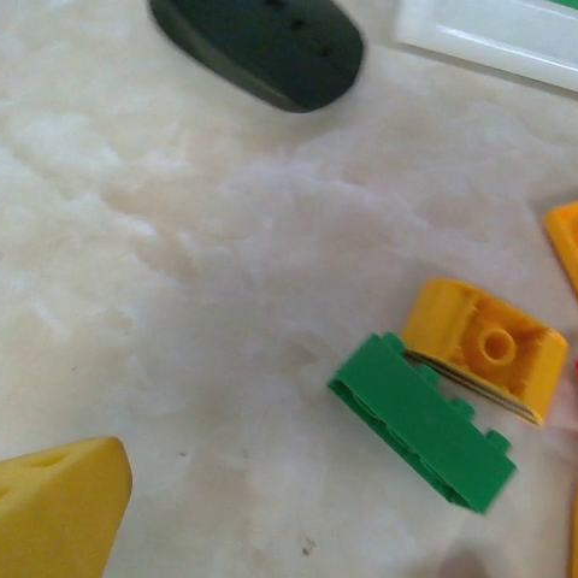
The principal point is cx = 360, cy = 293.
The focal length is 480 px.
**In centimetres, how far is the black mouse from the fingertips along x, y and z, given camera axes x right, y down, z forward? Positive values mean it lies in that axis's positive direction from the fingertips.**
(-4.2, -13.5, 9.5)

